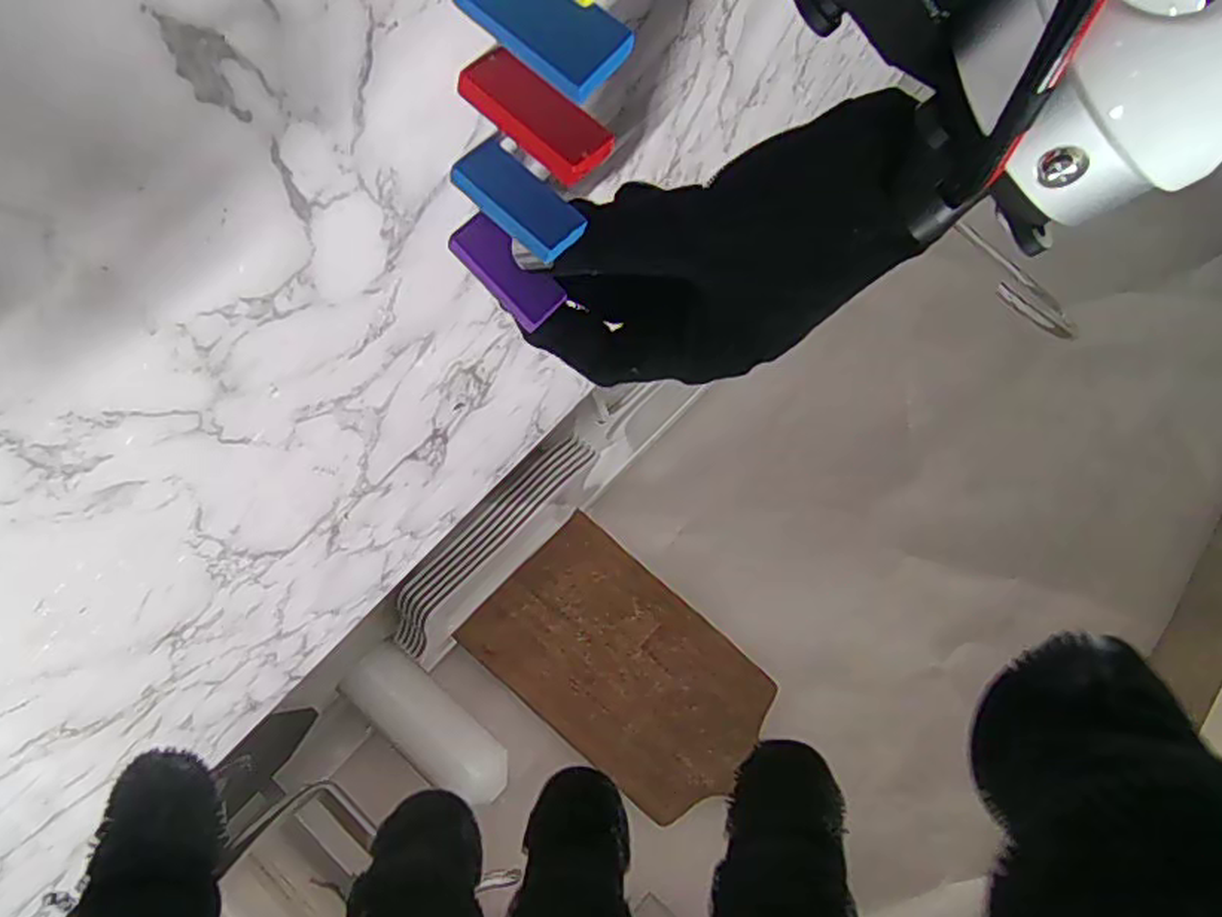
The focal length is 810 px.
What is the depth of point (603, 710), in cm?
74.5
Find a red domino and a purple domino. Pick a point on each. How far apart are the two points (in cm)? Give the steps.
Red domino: at (538, 116), depth: about 23.6 cm
Purple domino: at (530, 295), depth: about 28.7 cm
Gap in the image plane: about 3.7 cm
Depth gap = 28.7 - 23.6 = 5.1 cm
Distance = sqrt(gap in the image plane^2 + depth gap^2) = sqrt(3.7^2 + 5.1^2) = 6.3 cm
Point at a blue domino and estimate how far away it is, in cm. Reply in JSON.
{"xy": [557, 49], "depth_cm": 19.9}
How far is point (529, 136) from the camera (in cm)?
23.6
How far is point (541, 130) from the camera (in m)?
0.235
